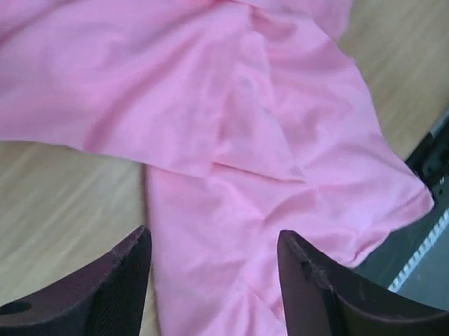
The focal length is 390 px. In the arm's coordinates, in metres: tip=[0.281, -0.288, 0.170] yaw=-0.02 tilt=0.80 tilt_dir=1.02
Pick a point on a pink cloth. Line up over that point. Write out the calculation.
Pink cloth: pixel (197, 68)
Spot straight below the gripper: (119, 171)
Gap right in the picture ≈ 0.053 m
Gap up in the picture ≈ 0.073 m
Picture right, in the arm's axes = (cos(yaw), sin(yaw)) = (cos(-0.02), sin(-0.02)) = (1.000, -0.020)
Picture up, in the arm's axes = (-sin(yaw), cos(yaw)) = (0.020, 1.000)
Move = gap right * picture right + gap up * picture up = 0.053 * (1.000, -0.020) + 0.073 * (0.020, 1.000) = (0.054, 0.072) m
New position = tip + move = (0.281, -0.288) + (0.054, 0.072) = (0.335, -0.216) m
Length of the move = sqrt(0.054^2 + 0.072^2) = 0.090 m
Lined up before the move (within 0.02 m)? 0.090 >= 0.02, so no
